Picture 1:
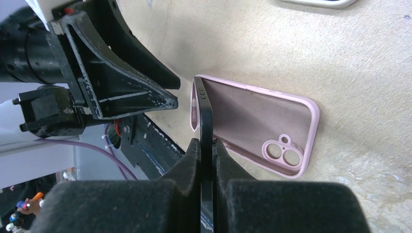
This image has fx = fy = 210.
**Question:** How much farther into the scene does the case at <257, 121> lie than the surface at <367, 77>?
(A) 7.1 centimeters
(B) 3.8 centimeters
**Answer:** A

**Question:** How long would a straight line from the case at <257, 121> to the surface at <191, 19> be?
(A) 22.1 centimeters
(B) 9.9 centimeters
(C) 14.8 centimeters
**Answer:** C

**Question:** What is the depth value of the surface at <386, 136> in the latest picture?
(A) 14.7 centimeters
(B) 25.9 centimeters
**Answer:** A

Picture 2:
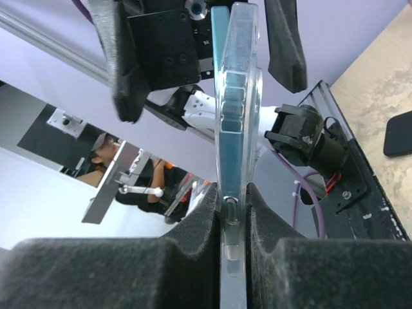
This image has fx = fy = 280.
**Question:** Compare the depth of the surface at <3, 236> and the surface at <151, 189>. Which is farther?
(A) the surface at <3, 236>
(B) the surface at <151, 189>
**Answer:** A

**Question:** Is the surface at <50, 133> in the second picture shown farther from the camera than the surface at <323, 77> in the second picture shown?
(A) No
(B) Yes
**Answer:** B

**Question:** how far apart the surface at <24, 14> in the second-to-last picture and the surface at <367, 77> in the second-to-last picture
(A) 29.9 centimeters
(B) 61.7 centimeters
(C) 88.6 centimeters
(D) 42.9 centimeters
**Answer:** A

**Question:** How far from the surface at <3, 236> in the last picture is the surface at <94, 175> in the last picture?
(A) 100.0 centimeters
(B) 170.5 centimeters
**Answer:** A

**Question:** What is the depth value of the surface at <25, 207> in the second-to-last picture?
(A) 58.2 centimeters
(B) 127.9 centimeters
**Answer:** B

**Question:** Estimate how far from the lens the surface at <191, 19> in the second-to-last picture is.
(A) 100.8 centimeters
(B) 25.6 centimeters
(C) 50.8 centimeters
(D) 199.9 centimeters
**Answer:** B

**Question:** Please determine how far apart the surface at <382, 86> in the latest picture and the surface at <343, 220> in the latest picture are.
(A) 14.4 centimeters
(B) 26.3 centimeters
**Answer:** B

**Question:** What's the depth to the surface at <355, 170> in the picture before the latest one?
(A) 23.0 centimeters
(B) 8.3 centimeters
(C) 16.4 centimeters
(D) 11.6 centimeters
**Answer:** C

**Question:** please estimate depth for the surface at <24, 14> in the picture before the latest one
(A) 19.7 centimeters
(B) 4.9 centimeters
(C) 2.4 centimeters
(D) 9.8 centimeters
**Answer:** A

